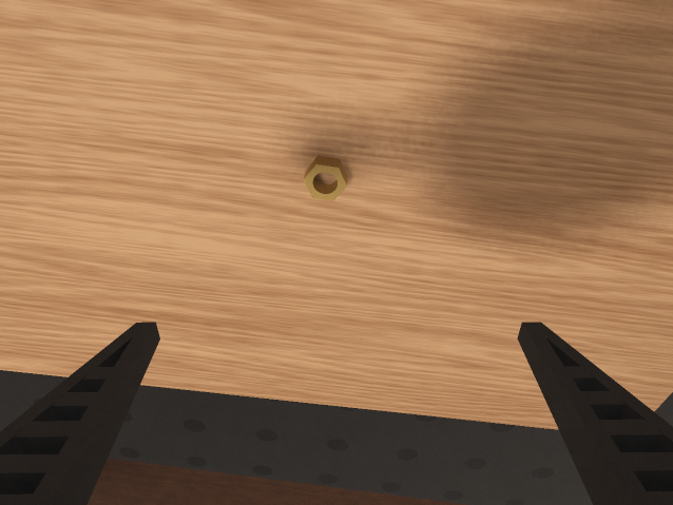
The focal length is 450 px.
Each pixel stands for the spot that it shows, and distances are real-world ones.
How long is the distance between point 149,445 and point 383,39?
0.330m

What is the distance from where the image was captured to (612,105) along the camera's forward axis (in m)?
0.171

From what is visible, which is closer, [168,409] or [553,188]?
[553,188]

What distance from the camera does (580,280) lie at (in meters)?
0.223

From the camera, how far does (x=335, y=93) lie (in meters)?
0.174

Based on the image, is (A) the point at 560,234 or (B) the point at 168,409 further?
(B) the point at 168,409

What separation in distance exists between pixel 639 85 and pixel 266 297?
0.189 meters

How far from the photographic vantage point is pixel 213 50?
6.58 inches

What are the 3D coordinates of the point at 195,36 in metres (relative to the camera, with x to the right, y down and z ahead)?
(-0.051, -0.079, 0.165)

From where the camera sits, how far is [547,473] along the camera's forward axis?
33.9 centimetres

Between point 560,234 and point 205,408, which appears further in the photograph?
point 205,408

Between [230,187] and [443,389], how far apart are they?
7.13 inches

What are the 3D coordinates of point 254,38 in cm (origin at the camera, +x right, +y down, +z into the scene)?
(-3.0, -7.8, 16.4)

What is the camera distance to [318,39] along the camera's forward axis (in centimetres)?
16.3

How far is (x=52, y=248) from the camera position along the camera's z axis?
23.0 cm

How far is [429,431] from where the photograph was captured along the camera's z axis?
1.027 feet

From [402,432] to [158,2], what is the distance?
11.29 inches

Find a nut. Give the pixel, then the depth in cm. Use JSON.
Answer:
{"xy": [322, 188], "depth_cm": 19.5}
